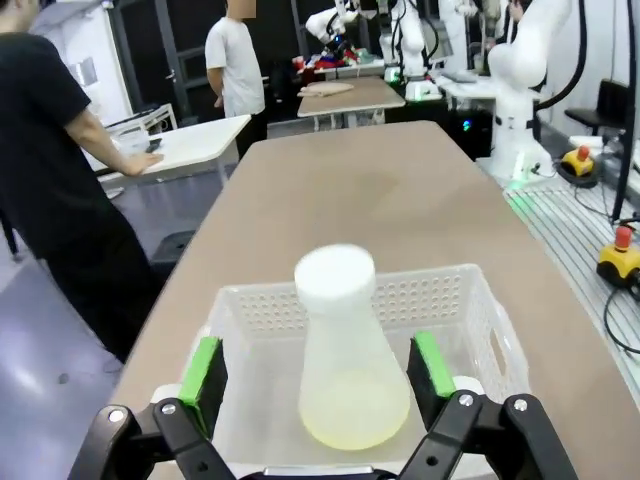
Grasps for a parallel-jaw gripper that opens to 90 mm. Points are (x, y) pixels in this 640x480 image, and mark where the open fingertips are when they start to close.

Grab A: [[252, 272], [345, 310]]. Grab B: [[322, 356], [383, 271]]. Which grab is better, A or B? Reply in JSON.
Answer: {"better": "B", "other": "finger_hits_object"}

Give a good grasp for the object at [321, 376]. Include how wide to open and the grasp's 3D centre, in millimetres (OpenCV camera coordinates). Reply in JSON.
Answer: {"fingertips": [[288, 330], [397, 313]], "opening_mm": 71, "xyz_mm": [15, 48, 225]}

